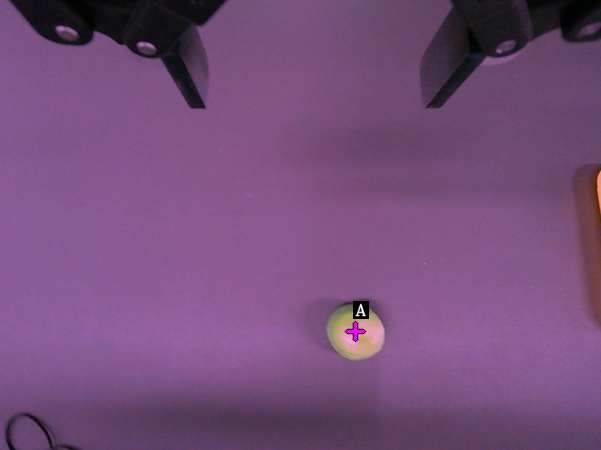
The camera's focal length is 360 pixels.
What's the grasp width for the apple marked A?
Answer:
7 centimeters.
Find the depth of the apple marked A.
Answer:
46 centimeters.
